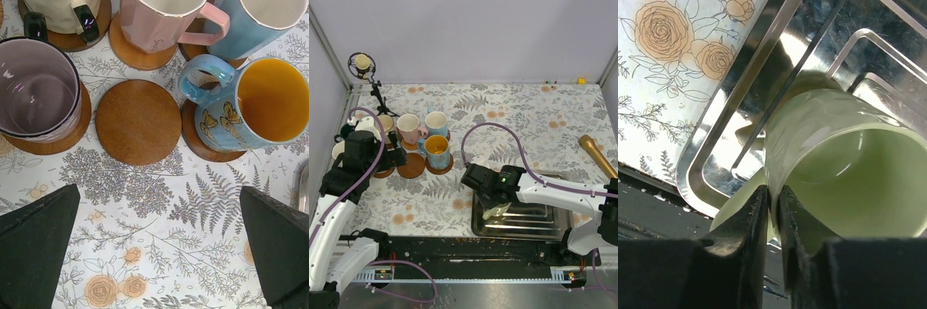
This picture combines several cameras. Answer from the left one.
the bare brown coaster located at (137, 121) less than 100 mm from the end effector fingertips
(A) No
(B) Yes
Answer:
(A) No
